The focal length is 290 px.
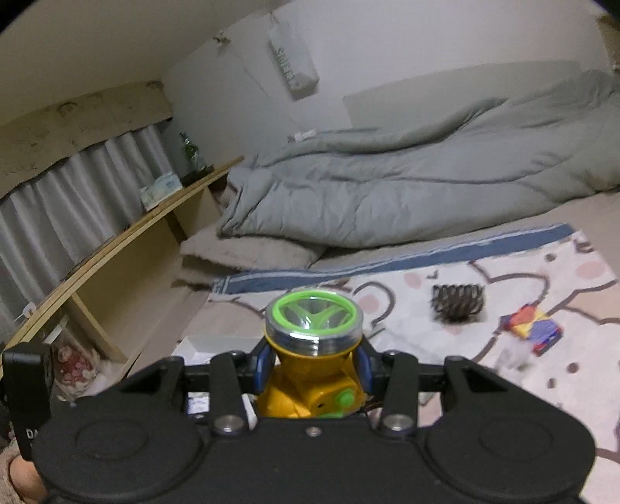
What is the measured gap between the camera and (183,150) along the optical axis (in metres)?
1.314

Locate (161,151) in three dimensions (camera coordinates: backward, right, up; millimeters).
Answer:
(-1229, -791, 600)

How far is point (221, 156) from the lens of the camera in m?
1.350

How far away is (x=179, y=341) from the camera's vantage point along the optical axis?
2.132 feet

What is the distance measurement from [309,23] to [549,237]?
3.901ft

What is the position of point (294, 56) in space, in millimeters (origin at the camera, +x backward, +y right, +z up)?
(-936, -89, 858)

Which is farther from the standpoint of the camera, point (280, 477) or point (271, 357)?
point (271, 357)

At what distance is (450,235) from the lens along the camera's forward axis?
683 mm

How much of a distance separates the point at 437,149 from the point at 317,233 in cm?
45.8

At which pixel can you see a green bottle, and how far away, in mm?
(192, 157), 1266 mm

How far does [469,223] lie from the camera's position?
649 millimetres

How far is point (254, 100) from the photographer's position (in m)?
1.165

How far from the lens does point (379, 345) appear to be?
0.419m

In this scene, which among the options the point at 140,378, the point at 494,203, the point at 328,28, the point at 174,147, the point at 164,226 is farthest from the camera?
the point at 174,147

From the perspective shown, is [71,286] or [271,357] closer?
[271,357]

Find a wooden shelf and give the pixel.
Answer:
(155, 221)

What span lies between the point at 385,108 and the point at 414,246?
0.684m

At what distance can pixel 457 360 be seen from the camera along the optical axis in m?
0.086

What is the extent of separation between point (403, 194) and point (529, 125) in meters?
0.538
